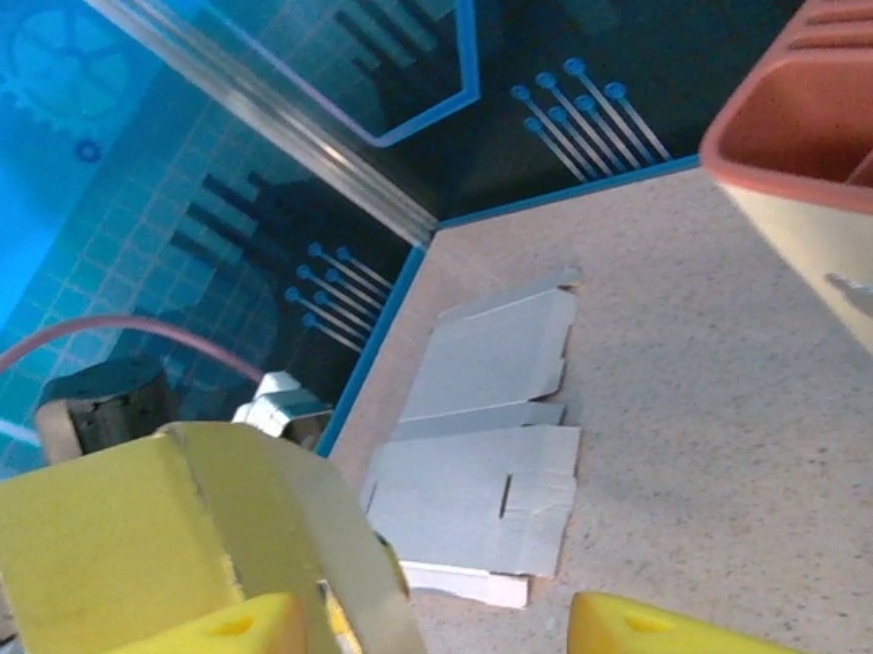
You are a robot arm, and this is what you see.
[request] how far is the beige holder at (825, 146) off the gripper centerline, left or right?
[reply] 17.0 centimetres to the right
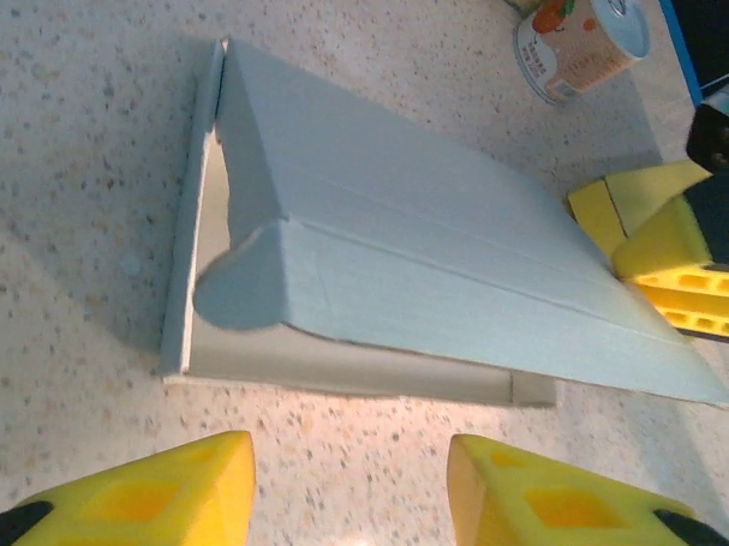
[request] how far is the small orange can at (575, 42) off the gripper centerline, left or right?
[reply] 15.5 centimetres to the right
